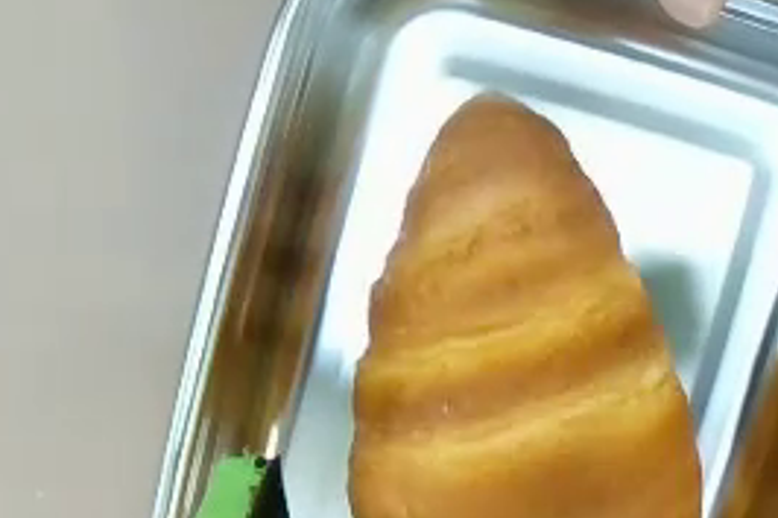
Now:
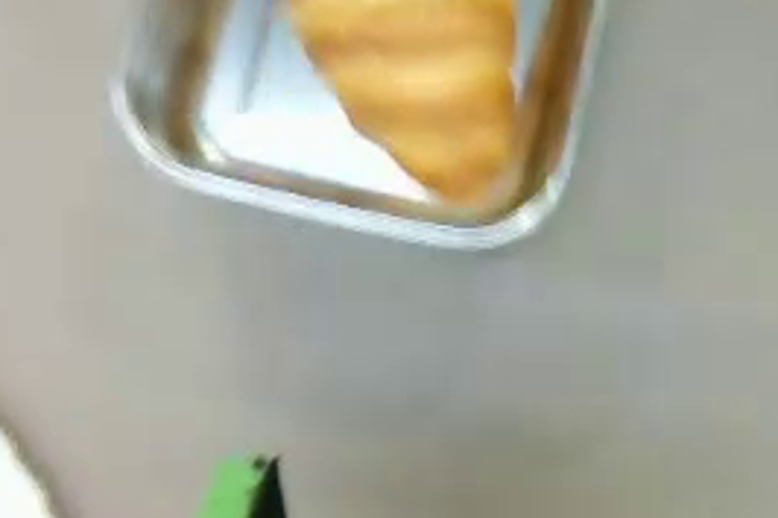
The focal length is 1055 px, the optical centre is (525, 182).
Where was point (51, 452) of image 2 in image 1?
out of view
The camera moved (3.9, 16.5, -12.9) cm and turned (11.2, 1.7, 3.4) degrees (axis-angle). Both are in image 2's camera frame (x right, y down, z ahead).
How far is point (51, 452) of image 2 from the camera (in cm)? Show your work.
Match in image 1: out of view, so can't triangulate
Estimated depth: about 30.9 cm
